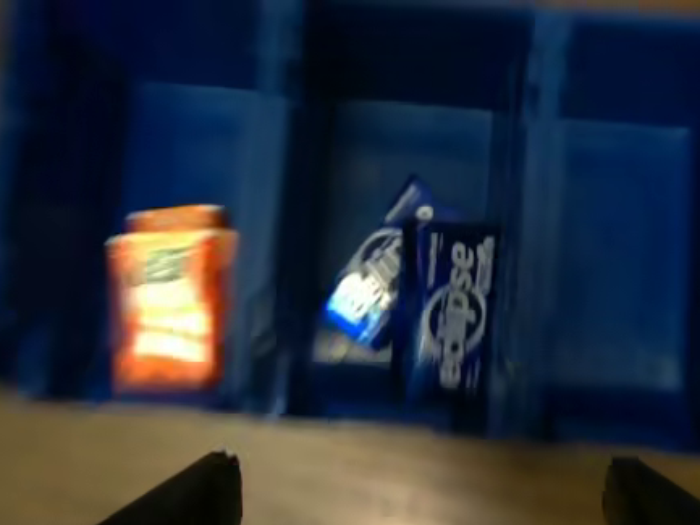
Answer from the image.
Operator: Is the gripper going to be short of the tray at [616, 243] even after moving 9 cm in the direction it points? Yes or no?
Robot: yes
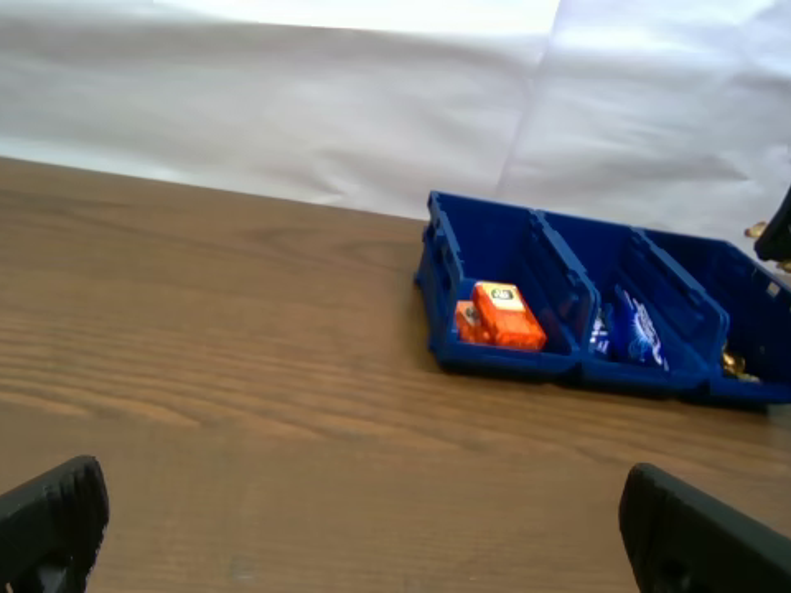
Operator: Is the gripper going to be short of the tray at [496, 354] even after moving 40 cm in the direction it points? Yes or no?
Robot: no
